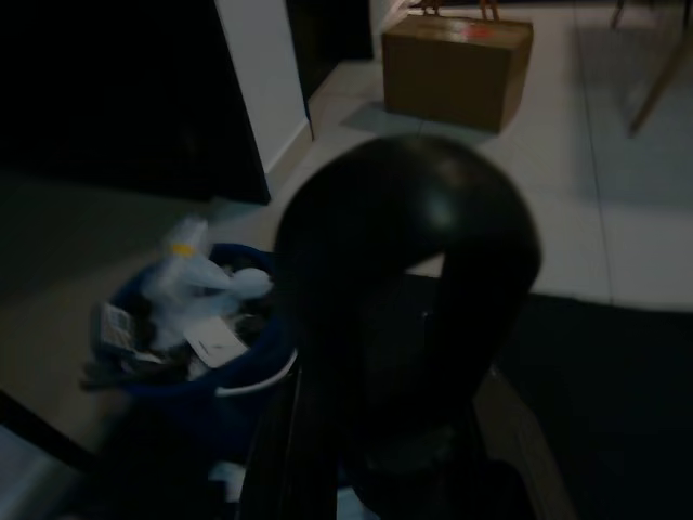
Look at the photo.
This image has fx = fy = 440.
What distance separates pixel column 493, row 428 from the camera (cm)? Looks like 6.7 centimeters.
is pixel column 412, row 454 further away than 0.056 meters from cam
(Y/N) Y
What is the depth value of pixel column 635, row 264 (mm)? Estimated at 952 millimeters.
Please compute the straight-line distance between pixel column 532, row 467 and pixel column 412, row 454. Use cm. Close to 1.9 centimeters.
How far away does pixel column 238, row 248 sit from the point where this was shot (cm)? It's 72.1 centimeters away.
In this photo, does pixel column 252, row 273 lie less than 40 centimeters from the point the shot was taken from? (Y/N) N
